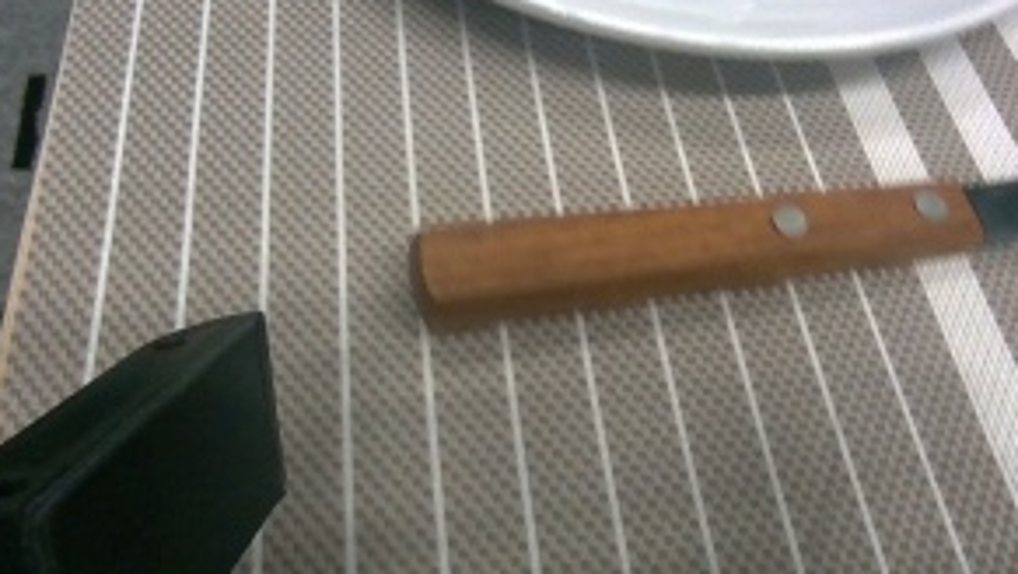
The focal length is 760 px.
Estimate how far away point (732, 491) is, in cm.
11.7
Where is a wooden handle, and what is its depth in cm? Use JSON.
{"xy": [547, 264], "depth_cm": 11.9}
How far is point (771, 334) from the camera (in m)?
0.130
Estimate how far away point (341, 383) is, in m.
0.120
